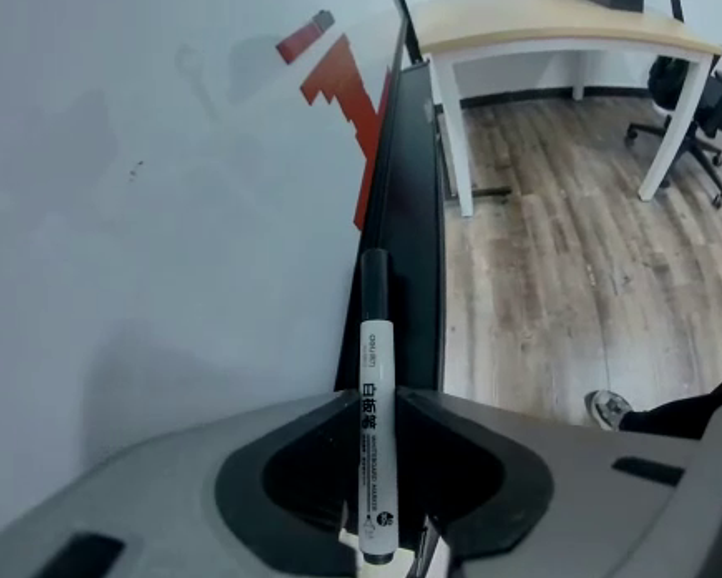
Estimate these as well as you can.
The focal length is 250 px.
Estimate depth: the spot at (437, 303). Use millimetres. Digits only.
126
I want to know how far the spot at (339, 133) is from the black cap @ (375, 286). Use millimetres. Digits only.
95
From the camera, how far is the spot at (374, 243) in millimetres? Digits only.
156
